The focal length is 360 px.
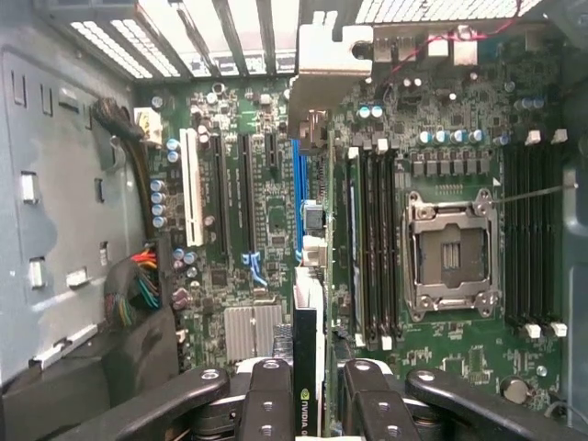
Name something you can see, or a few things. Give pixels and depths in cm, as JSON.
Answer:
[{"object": "gpu", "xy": [308, 349], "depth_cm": 12.3}]

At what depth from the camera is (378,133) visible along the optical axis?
0.908 ft

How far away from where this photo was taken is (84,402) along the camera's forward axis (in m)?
0.16

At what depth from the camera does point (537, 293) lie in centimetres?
28.3

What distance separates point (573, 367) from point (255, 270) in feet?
0.86

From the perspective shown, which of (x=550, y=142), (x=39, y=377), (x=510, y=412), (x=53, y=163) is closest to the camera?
(x=510, y=412)

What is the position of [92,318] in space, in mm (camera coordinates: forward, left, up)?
(202, 113, -53)

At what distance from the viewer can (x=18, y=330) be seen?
148 mm

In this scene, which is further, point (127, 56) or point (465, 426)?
point (127, 56)

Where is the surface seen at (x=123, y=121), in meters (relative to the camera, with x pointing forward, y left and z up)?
(0.217, 0.103, 0.062)

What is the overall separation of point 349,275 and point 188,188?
13.8 cm

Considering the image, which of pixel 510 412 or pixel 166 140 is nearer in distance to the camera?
pixel 510 412

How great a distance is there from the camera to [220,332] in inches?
11.21

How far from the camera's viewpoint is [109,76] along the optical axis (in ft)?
0.77

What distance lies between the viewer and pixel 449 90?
0.901ft

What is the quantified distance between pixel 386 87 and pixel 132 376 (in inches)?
9.98

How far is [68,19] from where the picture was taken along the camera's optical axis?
17.5 centimetres

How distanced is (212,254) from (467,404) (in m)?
0.22
